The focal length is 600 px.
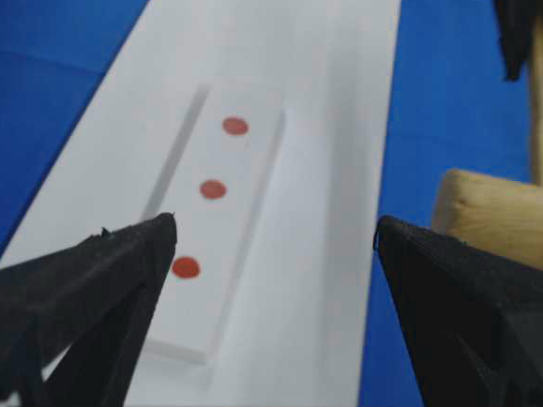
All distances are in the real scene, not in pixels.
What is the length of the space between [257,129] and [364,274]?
0.127 meters

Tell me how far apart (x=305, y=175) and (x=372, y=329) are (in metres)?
0.122

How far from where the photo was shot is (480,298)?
0.099 metres

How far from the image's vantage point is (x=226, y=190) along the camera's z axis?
38.7 centimetres

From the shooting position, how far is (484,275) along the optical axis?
10.9 cm

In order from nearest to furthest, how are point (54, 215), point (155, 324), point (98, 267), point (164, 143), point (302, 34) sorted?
1. point (98, 267)
2. point (155, 324)
3. point (54, 215)
4. point (164, 143)
5. point (302, 34)

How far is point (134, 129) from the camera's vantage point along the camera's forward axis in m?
0.435

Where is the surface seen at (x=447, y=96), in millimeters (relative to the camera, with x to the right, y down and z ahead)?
(149, -91, 504)

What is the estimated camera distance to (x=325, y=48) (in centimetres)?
51.9

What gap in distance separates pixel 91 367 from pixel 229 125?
30.9cm

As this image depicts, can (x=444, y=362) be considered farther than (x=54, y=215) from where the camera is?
No

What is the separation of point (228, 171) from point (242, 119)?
0.050 meters

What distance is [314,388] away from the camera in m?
0.331

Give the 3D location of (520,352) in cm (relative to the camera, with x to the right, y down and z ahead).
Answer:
(3.7, 2.2, 8.8)

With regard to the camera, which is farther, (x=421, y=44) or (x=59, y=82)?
(x=421, y=44)

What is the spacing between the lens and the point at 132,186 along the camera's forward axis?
403 mm

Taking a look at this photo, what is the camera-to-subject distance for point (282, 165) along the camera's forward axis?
0.431m

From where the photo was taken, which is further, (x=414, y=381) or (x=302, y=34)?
(x=302, y=34)

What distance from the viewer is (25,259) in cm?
36.0

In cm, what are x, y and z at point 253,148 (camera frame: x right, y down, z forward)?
(-1.2, -3.8, 41.3)

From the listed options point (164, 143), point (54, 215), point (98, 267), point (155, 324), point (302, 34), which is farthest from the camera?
point (302, 34)

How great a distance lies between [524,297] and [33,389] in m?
0.080

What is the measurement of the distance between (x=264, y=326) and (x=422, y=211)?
0.485 feet
